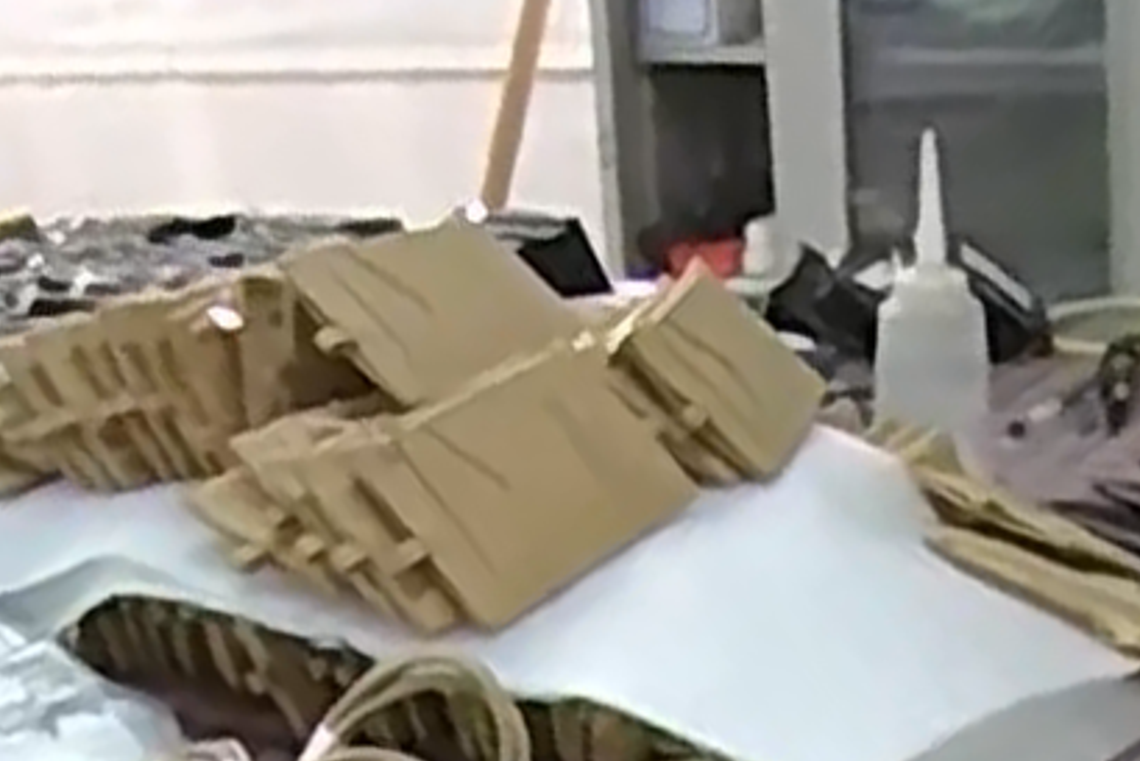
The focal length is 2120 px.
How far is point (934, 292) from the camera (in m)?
0.922
